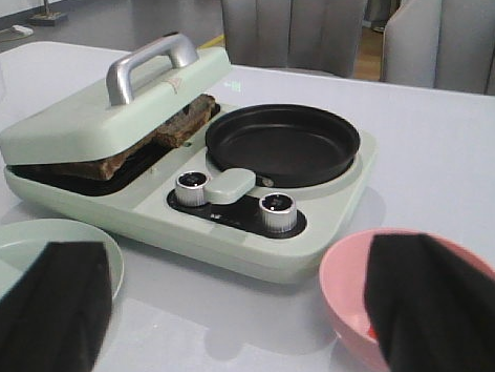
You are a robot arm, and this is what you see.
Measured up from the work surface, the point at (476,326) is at 10 in.
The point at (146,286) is 0 in above the work surface.
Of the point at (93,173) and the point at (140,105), the point at (93,173) is lower.
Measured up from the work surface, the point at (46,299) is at 10 in.
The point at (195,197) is 3 in above the work surface.
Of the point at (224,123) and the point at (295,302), the point at (295,302) is lower.
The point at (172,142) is 3 in above the work surface.
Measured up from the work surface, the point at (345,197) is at 2 in.
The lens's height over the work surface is 13 in.
